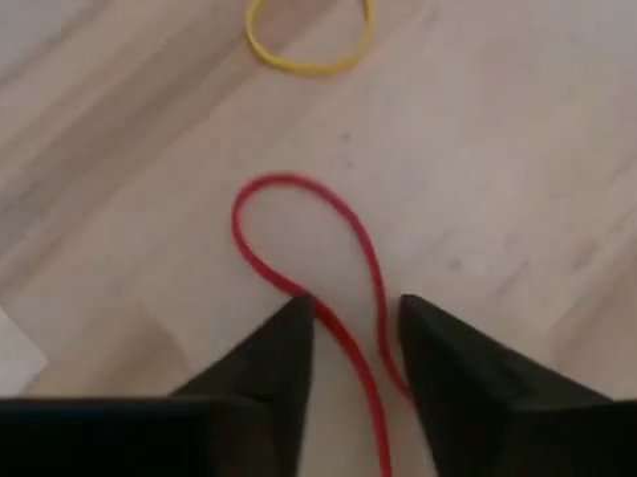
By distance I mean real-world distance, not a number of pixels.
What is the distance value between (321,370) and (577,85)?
0.11 metres

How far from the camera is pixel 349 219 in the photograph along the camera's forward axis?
0.369ft

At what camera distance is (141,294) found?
10.9 cm

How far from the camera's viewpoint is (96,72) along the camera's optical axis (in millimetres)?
120

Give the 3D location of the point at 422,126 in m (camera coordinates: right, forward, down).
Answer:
(0.029, 0.118, -0.031)

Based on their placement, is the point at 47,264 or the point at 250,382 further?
the point at 47,264

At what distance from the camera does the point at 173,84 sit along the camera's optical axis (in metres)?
0.12

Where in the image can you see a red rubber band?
(287, 182)

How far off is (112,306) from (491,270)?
97 millimetres

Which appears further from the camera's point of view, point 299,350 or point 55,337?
point 55,337

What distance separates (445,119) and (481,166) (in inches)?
0.63

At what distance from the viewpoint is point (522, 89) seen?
0.394ft

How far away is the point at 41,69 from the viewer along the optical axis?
0.395 feet

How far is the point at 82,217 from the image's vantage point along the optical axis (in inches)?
4.43

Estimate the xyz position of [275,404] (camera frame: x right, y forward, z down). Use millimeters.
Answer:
(-6, 62, 24)

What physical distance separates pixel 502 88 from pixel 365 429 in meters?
0.10

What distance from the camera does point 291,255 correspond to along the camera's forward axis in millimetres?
111
